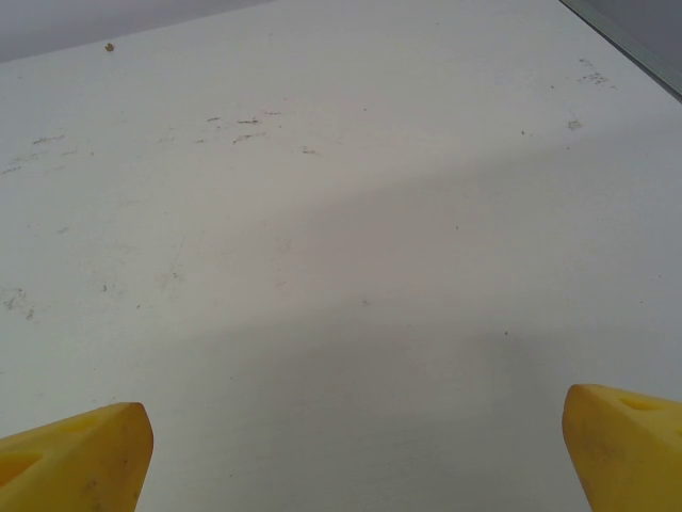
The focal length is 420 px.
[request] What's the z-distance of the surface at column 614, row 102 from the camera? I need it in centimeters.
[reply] roughly 22.5 cm
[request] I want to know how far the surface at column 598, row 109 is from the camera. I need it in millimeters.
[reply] roughly 224 mm
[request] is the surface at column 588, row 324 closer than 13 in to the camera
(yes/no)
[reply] yes
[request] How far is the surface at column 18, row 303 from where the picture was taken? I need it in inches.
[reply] roughly 7.7 in
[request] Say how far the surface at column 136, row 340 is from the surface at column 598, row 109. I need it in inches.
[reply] roughly 10.2 in
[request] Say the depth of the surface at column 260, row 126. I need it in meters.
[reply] roughly 0.254 m
